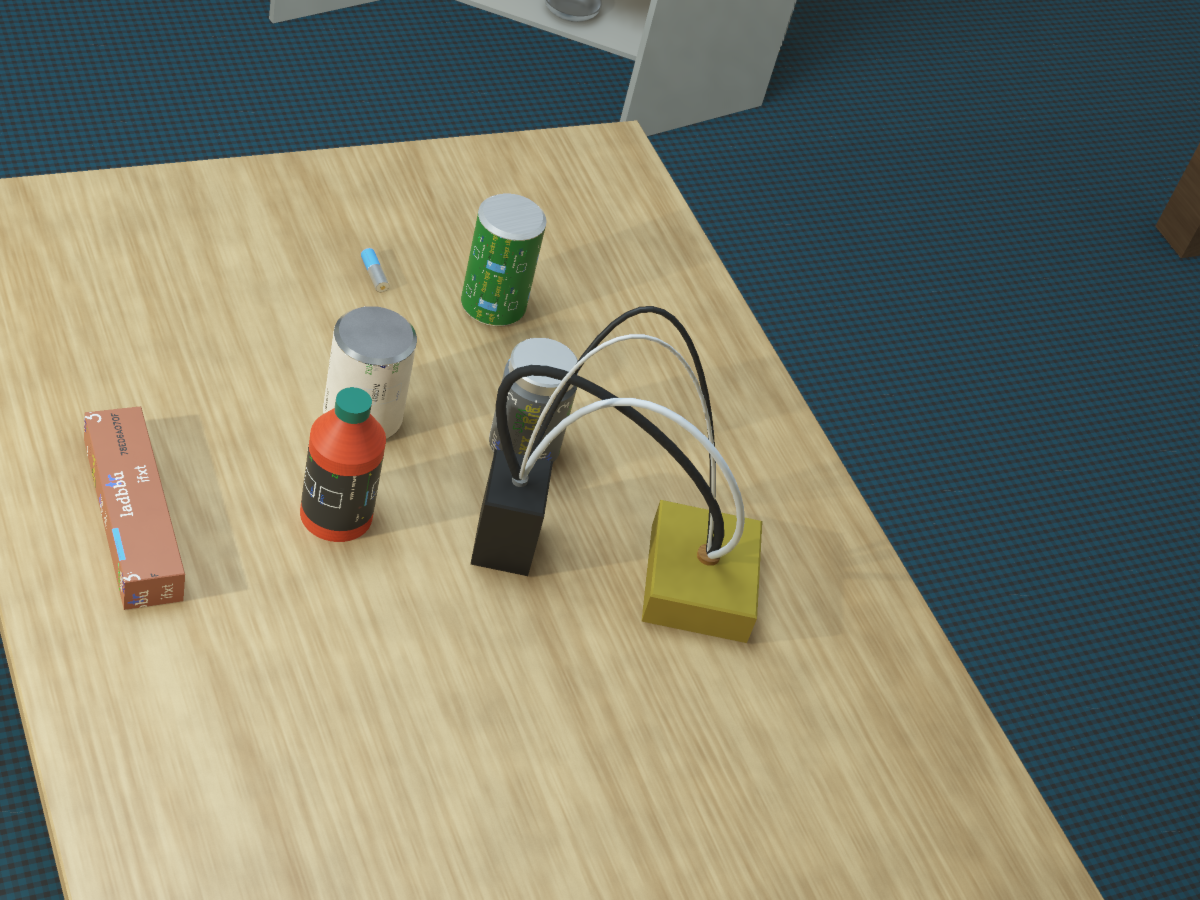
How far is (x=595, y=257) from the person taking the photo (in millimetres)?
2026

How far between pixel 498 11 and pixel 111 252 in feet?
5.508

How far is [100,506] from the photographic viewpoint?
1.669 meters

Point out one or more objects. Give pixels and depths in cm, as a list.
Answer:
- bottle (343, 469): 163.3 cm
- battery (374, 270): 192.6 cm

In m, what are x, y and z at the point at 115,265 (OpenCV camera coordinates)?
(-0.467, -0.178, 1.878)

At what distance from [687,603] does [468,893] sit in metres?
0.332

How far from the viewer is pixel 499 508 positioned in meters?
1.655

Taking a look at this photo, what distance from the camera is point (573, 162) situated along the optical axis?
2.125m

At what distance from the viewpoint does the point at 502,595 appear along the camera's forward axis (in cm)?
169.8

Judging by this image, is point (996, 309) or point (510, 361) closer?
point (510, 361)

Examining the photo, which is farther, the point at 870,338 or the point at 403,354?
the point at 870,338

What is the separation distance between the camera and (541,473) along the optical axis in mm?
1688

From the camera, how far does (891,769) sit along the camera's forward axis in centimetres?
165.4

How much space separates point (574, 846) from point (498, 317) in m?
0.584

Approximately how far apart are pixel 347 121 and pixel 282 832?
186.0cm

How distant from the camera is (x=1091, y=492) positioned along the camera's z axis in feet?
9.559

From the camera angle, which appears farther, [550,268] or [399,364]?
[550,268]

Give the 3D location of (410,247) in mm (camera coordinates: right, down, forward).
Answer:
(-193, -206, 1980)
